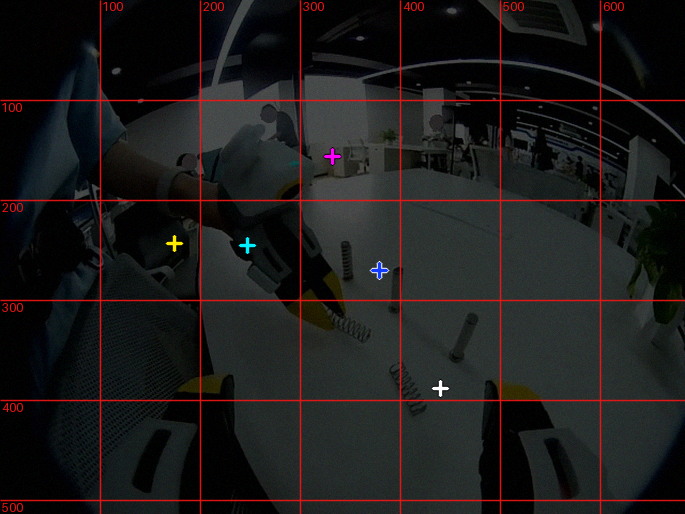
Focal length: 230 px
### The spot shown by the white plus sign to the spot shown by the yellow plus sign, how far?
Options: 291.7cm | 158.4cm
158.4cm

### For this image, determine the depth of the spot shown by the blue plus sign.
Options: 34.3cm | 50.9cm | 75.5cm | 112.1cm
34.3cm

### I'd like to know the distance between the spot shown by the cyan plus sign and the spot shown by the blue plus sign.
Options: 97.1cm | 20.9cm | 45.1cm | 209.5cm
20.9cm

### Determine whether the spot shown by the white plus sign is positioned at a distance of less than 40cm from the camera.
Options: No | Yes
Yes

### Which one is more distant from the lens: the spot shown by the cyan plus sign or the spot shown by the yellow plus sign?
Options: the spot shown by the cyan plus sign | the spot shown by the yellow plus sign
the spot shown by the yellow plus sign

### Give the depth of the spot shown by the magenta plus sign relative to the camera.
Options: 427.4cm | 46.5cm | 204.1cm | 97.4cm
427.4cm

